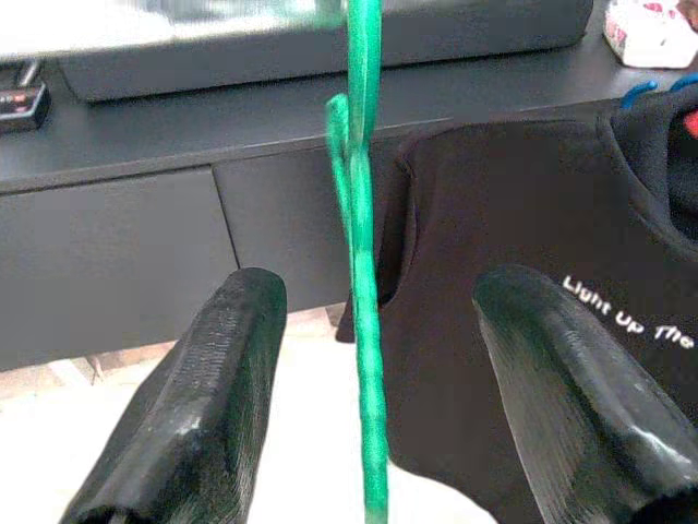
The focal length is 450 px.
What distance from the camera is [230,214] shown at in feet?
1.927

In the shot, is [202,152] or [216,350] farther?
[202,152]

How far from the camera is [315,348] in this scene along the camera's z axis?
101.7 cm

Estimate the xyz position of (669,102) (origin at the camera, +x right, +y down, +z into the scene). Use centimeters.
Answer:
(14.3, -7.3, 19.9)

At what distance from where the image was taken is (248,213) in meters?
0.595

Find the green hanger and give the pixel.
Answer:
(362, 326)

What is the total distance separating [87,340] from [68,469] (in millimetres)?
320

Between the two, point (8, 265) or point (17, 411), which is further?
point (17, 411)

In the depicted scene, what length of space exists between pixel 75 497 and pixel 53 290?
2.222ft

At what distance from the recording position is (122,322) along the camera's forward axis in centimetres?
69.9

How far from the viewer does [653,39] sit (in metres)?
0.683

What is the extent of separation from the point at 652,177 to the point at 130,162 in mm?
501

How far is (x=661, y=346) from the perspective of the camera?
267 millimetres

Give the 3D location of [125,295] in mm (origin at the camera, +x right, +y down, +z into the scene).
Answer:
(-335, 48, 653)

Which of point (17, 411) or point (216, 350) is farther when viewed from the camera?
point (17, 411)

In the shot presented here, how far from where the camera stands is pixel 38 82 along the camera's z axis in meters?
0.612

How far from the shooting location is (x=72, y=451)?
2.832 ft

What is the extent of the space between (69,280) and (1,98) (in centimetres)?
24.5
